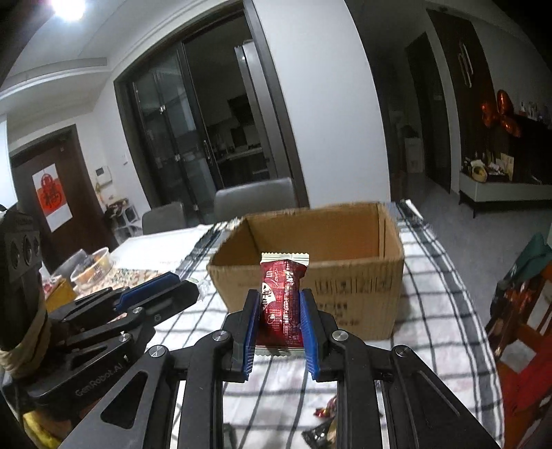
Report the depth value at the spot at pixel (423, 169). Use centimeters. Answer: 272.0
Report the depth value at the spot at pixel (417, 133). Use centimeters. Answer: 254.5
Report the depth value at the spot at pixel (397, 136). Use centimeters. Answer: 278.3
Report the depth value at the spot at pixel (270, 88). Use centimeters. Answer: 112.8
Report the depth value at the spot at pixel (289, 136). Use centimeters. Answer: 128.3
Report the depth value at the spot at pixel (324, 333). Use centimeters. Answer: 8.0
